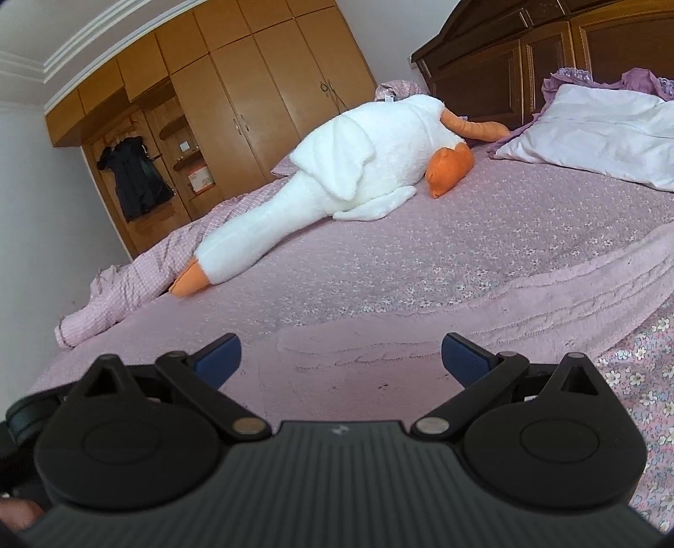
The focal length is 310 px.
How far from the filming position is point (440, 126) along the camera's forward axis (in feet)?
2.62

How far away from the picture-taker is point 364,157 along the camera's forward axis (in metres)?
0.72

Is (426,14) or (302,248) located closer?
(302,248)

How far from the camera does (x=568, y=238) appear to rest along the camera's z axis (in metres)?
0.29

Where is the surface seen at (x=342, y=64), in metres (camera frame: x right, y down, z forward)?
(0.007, -1.735, 2.374)

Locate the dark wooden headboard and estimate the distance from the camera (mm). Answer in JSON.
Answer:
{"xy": [526, 55], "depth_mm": 775}

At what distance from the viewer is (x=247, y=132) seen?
242.6 centimetres

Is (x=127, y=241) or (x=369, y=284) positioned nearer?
(x=369, y=284)

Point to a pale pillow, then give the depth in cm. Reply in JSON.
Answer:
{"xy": [597, 130], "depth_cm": 41.8}

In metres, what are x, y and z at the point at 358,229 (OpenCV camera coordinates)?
(0.034, -0.066, 0.630)

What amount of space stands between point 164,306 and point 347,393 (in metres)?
0.70

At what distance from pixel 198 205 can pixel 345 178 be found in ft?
8.04

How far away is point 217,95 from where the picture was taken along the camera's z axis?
89.58 inches

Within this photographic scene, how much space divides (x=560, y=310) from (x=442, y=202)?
0.39 meters

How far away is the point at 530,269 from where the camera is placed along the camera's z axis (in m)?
0.28

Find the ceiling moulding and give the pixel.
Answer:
(105, 38)

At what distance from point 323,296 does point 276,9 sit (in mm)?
2906

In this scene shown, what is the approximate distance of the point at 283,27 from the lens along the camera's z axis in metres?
2.17

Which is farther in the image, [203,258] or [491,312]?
[203,258]

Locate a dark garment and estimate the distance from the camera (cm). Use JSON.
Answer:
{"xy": [135, 181], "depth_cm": 268.2}

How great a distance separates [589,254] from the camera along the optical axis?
0.25 metres
